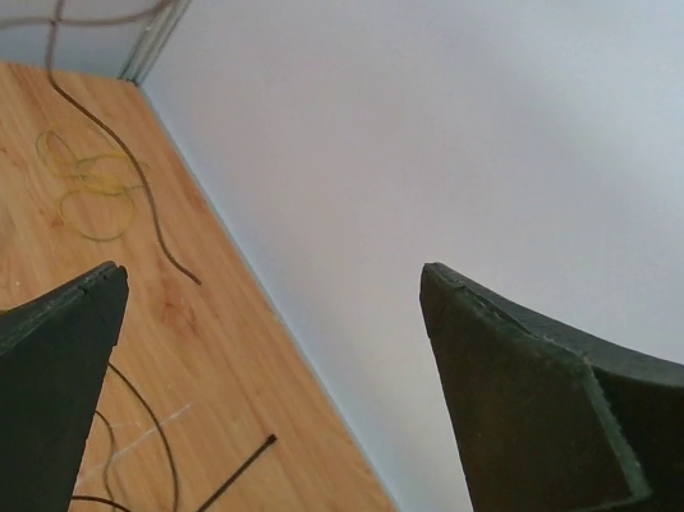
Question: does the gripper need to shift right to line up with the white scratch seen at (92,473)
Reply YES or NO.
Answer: NO

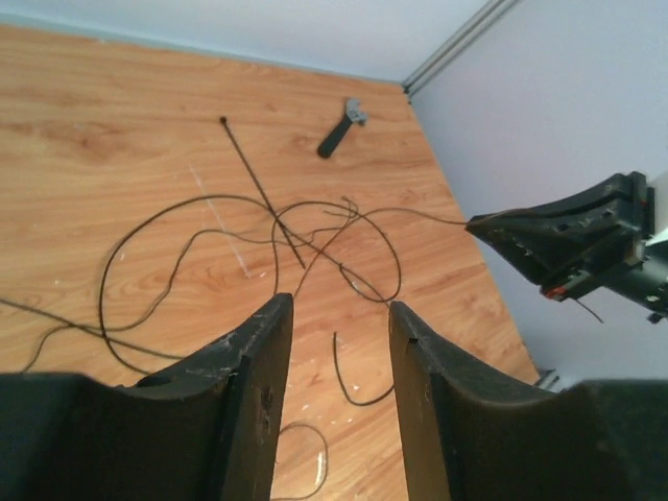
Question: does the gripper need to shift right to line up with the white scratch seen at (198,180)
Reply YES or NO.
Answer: NO

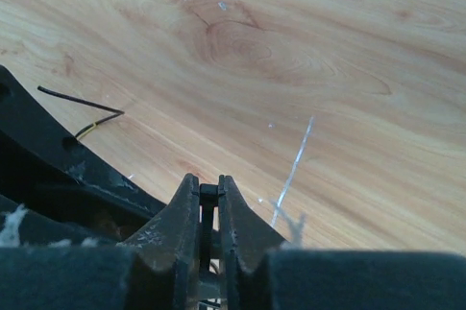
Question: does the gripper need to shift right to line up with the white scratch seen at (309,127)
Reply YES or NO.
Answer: YES

